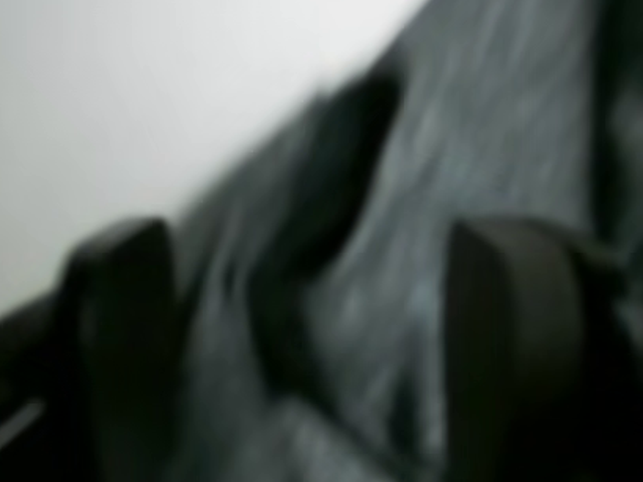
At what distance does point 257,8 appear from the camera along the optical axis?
16.1 centimetres

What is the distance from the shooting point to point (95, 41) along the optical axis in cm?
14.5

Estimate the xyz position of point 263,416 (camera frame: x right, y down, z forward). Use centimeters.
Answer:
(-1.1, 3.2, 15.1)

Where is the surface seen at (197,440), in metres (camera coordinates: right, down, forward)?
(-0.021, 0.034, 0.142)

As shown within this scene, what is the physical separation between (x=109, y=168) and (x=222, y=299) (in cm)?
3.0

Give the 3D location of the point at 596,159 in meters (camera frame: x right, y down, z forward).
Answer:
(0.064, -0.019, 0.203)

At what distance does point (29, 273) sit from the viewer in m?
0.138

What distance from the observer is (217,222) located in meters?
0.155

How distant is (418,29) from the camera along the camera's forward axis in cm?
18.1

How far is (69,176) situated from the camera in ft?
0.466

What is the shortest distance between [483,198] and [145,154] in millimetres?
76

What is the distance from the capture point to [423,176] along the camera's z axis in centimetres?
17.8

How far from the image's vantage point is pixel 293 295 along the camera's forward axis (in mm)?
161

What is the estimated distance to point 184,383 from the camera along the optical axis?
0.143 metres

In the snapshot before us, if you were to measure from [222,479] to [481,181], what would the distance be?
0.087m
